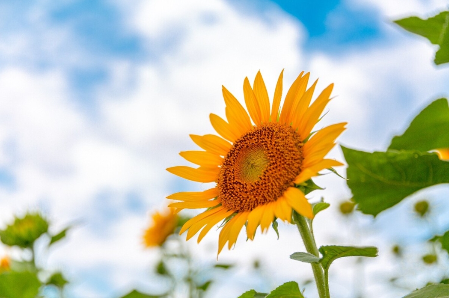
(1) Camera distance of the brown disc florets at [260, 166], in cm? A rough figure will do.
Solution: 59 cm
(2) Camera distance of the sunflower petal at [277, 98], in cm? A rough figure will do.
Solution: 59 cm
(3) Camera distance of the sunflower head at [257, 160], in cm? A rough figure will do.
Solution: 60 cm
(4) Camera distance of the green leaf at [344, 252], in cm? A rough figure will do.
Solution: 49 cm
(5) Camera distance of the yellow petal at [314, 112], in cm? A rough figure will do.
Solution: 54 cm
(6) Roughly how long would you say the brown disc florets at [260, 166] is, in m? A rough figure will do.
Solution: 0.09 m
